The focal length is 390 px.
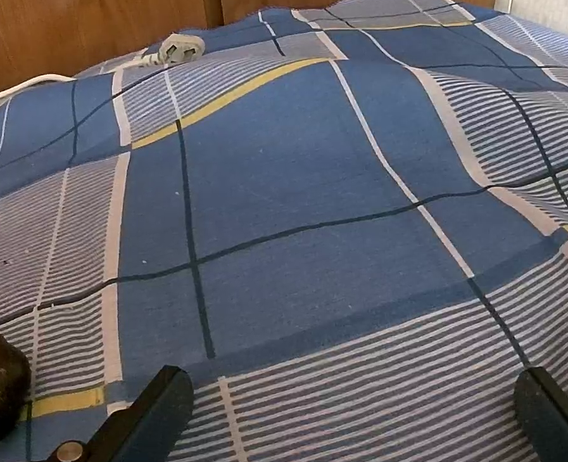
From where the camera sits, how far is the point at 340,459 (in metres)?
0.092

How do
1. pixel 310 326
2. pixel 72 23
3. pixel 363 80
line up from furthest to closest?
1. pixel 72 23
2. pixel 363 80
3. pixel 310 326

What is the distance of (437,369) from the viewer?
0.353ft

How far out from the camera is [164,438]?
0.288 feet

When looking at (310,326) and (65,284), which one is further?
(65,284)

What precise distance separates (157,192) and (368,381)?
0.135 m

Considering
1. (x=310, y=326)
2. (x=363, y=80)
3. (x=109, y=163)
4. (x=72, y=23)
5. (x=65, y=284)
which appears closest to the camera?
(x=310, y=326)

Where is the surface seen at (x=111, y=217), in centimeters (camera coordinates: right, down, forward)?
(-8.6, -0.7, 18.0)

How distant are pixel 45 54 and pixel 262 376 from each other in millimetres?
442

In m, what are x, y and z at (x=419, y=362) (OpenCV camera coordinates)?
(0.041, 0.041, 0.110)

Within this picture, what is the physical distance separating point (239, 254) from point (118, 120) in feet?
0.497

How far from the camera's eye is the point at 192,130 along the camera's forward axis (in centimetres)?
22.1

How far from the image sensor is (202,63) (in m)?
0.230

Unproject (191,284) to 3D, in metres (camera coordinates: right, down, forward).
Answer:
(-0.035, 0.020, 0.144)

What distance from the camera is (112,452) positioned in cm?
6.8

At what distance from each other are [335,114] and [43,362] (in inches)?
7.03

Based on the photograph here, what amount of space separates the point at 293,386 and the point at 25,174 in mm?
237

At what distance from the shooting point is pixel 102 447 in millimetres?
69

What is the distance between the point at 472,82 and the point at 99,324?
0.690 feet

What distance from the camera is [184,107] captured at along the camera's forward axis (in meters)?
0.227

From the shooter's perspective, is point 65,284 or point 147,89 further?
point 147,89

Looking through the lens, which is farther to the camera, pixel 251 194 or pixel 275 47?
pixel 275 47

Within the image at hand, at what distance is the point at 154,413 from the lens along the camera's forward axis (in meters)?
0.085
